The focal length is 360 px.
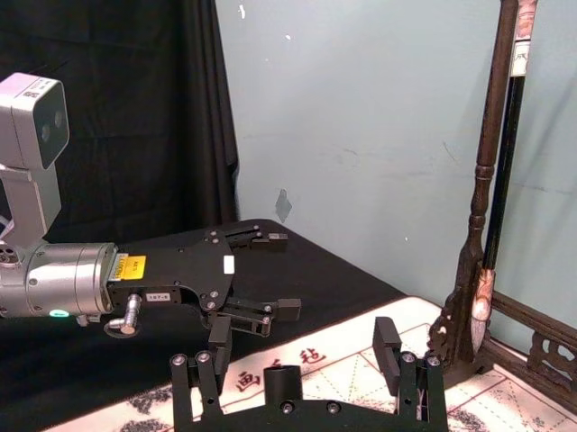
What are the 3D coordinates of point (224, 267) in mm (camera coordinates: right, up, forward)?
(-49, -42, 286)

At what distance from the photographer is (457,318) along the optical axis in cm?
30.2

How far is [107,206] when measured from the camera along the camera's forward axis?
82.1 centimetres

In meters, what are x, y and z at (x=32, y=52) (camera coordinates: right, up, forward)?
(-0.488, 0.315, 0.675)

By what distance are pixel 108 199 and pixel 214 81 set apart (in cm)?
37.6

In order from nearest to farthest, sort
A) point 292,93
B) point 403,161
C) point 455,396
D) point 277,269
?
point 455,396, point 403,161, point 277,269, point 292,93

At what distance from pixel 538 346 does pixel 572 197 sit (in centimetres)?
14.1

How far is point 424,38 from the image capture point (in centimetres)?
40.6

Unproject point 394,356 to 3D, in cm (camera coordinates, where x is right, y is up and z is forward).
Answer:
(4.3, -5.7, 14.2)

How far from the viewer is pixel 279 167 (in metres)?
0.745

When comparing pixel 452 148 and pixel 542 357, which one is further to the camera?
pixel 452 148

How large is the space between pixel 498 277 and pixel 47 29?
0.869 metres

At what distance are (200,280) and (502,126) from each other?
0.814ft

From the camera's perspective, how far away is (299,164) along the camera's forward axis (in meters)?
0.677

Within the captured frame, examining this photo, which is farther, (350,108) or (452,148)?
(350,108)

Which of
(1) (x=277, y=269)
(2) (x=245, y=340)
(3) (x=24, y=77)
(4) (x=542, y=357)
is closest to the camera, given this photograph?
(3) (x=24, y=77)

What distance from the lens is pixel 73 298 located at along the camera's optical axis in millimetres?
256

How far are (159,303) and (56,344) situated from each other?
0.713 ft

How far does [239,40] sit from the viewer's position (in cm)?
79.4

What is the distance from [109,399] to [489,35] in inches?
19.78

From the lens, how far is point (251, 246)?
32.4 cm

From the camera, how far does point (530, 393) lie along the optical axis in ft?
1.030

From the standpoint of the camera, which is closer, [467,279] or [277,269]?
[467,279]
